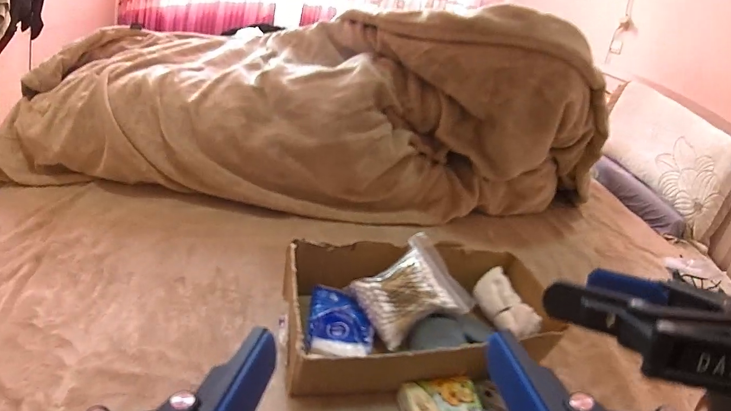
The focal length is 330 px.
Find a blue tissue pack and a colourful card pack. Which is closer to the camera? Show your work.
Blue tissue pack: pixel (338, 322), depth ≈ 28.0 cm
Colourful card pack: pixel (438, 406), depth ≈ 24.0 cm
Depths: 24.0 < 28.0
Answer: colourful card pack
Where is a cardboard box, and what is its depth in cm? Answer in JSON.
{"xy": [382, 371], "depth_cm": 23.0}
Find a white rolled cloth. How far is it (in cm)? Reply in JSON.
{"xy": [506, 300], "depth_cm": 33.5}
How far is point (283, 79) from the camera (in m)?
0.408
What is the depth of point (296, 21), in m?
2.069
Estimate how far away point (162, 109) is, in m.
0.371
